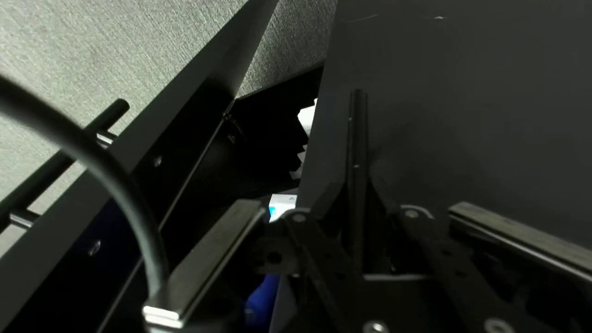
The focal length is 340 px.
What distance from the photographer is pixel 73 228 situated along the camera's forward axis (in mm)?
154

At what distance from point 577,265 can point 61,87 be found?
3.991 ft

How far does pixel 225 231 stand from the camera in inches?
4.47

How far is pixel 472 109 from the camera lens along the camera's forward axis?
20.6 centimetres

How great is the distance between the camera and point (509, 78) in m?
0.209

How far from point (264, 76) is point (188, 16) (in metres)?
0.229

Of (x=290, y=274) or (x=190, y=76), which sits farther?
(x=190, y=76)

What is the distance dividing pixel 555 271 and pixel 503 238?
0.016m

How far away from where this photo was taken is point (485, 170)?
0.185 metres

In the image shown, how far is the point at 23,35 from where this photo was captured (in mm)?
909

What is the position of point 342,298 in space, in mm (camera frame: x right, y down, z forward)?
(11, 30, 78)

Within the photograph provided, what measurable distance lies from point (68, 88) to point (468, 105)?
1123mm

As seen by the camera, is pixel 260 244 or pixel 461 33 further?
pixel 461 33

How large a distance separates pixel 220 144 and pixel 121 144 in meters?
0.483

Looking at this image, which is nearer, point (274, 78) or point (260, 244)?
point (260, 244)

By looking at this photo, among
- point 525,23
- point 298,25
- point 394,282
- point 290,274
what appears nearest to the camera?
point 394,282

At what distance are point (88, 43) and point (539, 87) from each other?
102.6cm

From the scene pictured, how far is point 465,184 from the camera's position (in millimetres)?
184

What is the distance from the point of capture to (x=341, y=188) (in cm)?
15.5

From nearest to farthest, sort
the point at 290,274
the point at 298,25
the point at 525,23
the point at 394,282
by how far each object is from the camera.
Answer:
the point at 394,282
the point at 290,274
the point at 525,23
the point at 298,25

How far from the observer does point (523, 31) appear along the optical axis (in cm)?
22.2

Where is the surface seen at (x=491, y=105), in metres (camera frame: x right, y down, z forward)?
(0.117, -0.037, 0.203)

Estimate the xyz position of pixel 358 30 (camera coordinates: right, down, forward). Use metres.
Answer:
(0.050, -0.111, 0.274)
